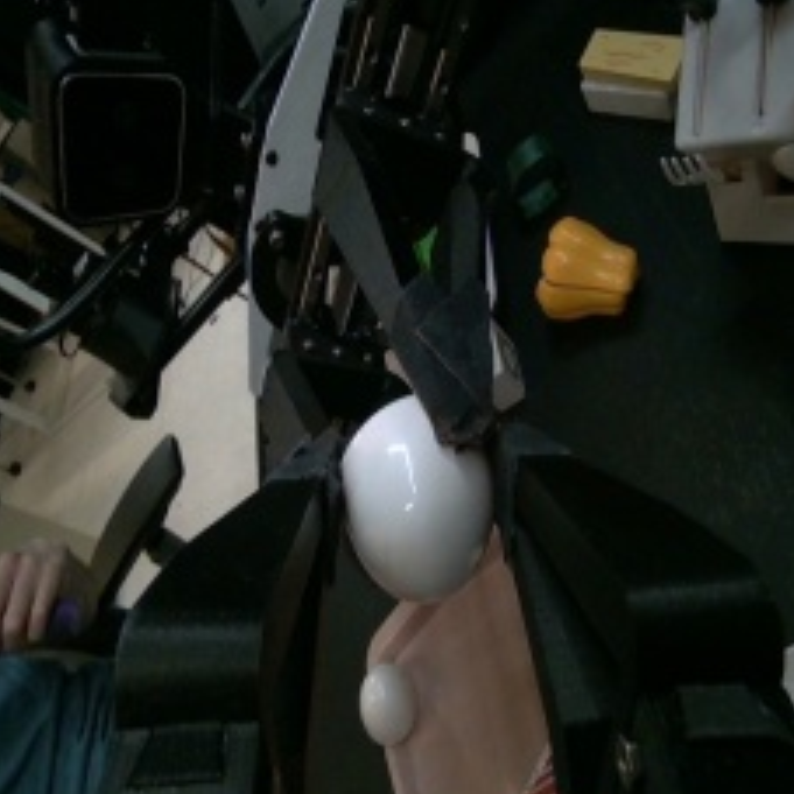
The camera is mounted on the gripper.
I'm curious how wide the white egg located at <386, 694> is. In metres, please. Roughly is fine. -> 0.04 m
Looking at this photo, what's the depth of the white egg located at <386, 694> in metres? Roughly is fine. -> 0.38 m
